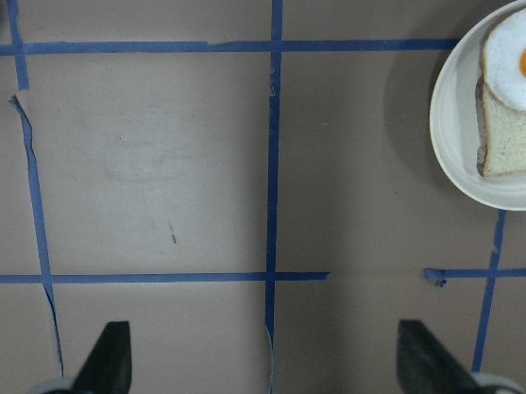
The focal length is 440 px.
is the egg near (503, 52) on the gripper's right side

yep

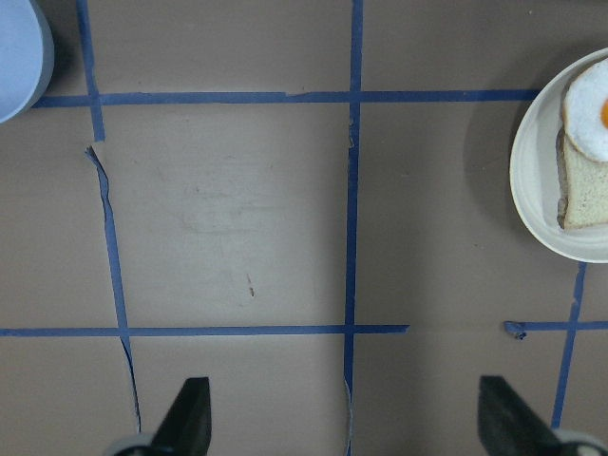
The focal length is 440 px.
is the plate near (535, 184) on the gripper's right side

yep

